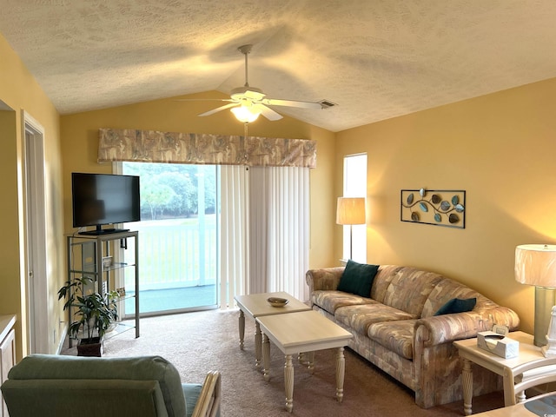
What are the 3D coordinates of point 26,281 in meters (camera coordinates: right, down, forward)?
(-1.61, 0.46, 2.52)

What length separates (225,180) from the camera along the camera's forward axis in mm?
5223

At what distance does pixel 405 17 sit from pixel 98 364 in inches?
102

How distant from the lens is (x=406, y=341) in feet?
10.1

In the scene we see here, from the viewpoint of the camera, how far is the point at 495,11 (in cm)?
230

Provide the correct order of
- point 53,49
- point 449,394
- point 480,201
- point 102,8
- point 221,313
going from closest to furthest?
1. point 102,8
2. point 53,49
3. point 449,394
4. point 480,201
5. point 221,313

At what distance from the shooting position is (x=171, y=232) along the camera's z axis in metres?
6.36

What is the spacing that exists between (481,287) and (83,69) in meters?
3.78

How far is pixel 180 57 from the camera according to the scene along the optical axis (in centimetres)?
333

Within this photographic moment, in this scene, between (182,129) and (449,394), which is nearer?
(449,394)

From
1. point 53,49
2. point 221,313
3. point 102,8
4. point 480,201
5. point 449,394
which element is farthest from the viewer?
point 221,313

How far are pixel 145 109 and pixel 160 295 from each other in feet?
9.28

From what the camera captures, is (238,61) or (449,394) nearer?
(449,394)

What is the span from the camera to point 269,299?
3814 mm

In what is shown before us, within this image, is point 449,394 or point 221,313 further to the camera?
point 221,313

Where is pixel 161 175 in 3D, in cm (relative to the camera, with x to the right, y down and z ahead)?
(-183, -52, 616)

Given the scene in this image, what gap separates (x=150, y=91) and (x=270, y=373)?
3197 millimetres

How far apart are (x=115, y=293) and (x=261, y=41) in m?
2.85

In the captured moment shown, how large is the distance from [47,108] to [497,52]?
3701 millimetres

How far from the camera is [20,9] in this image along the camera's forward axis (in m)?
1.86

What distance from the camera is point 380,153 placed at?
15.9 ft

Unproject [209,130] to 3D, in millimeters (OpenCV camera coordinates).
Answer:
(-892, -1017, 5145)

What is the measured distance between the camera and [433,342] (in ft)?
9.32
